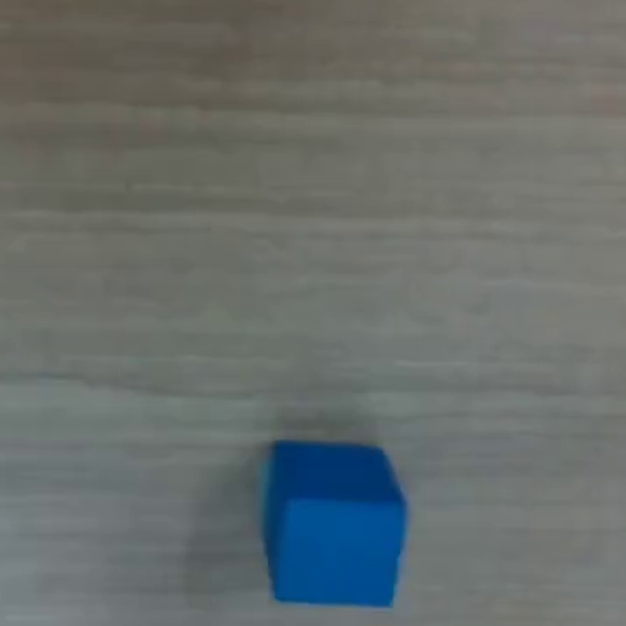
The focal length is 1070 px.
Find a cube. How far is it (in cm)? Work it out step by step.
Pixel: (334, 524)
Edges: (330, 604), (339, 444)
Span in pixels = √((339 − 330)² + (604 − 444)²) = 160 px
Physical span ≈ 3.5 cm
Distance = focal length × physical span ÷ span in pixels = 1070 × 3.5 ÷ 160 = 23.4 cm
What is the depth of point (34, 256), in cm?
22.2
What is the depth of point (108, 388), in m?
0.235
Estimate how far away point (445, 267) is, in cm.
22.4
